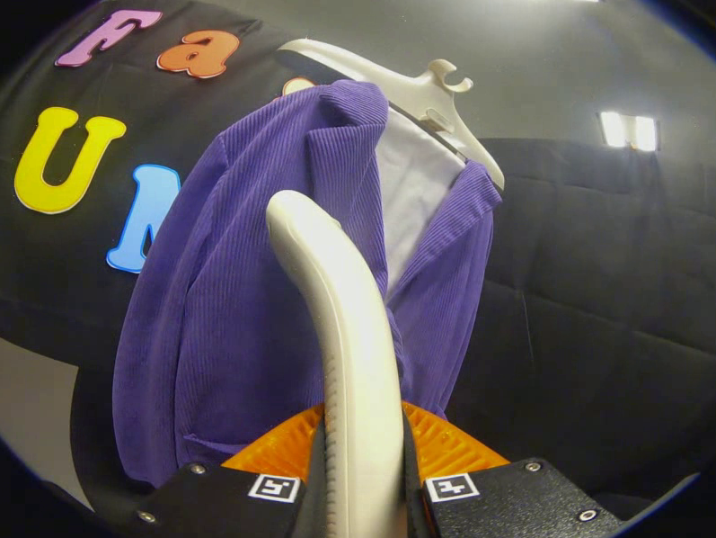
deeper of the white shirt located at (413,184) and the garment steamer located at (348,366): white shirt
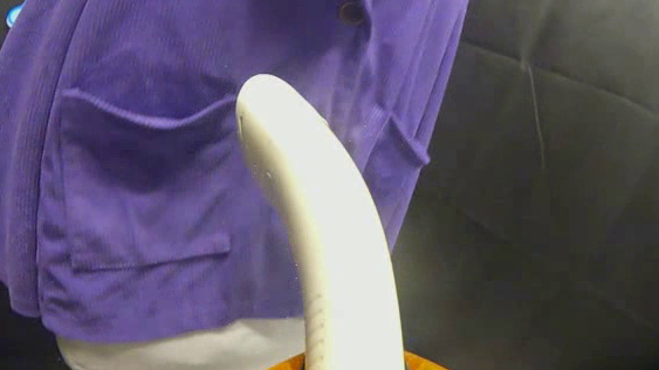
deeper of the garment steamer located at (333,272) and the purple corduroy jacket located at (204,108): purple corduroy jacket
